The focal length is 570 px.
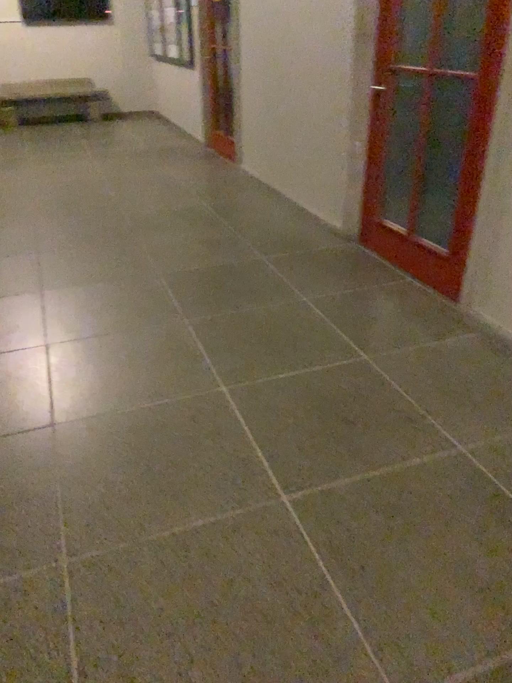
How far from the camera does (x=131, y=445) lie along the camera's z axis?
2.08m

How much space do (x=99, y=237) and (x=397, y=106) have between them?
221 centimetres

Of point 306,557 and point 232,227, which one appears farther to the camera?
point 232,227

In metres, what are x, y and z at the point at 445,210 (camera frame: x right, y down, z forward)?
(1.01, -0.65, 2.99)

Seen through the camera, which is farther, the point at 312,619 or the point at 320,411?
the point at 320,411

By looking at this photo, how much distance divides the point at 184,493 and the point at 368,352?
45.9 inches

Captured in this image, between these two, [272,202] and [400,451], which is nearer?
[400,451]

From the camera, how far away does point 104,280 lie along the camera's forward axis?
3424 millimetres

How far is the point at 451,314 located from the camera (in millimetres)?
2938

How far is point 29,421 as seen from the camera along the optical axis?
7.27ft

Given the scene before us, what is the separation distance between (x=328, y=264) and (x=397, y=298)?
24.3 inches

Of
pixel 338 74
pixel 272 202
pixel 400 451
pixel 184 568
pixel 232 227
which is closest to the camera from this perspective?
pixel 184 568

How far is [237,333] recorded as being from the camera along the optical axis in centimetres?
280

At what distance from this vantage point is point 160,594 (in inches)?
60.2

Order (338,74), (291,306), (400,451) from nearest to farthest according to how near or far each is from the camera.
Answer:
1. (400,451)
2. (291,306)
3. (338,74)

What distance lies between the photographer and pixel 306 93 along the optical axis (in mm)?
4098

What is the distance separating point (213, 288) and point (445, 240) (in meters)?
1.31

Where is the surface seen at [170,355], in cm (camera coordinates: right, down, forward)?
(-39, 10, 264)

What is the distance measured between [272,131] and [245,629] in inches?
164

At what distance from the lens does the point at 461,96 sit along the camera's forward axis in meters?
2.73

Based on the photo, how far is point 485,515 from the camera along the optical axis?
69.2 inches

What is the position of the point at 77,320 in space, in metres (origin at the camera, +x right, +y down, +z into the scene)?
(-0.93, -0.07, 2.97)

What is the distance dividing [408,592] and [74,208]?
13.5 feet
